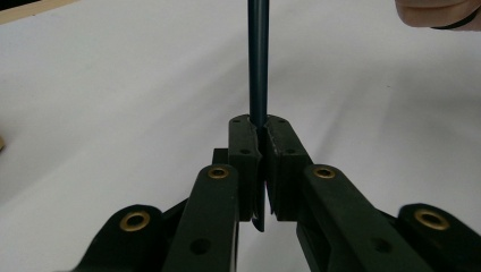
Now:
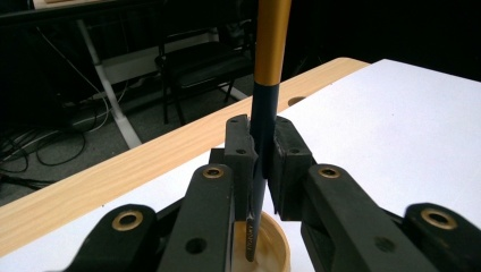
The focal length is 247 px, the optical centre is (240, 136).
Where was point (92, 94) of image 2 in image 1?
out of view
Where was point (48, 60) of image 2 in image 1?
out of view
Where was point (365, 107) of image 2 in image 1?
out of view
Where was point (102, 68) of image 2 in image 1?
out of view
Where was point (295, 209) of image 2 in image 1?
on the gripper
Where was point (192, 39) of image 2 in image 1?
out of view
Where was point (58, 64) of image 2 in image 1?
out of view
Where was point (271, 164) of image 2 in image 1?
on the gripper
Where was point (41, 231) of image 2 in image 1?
out of view
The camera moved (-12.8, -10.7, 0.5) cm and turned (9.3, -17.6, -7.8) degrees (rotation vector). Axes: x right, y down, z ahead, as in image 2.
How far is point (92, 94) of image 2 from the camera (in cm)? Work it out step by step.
Match in image 1: out of view, so can't triangulate
Depth ≈ 155.6 cm
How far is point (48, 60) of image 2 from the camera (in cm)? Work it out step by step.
Match in image 1: out of view, so can't triangulate
Depth ≈ 131.9 cm
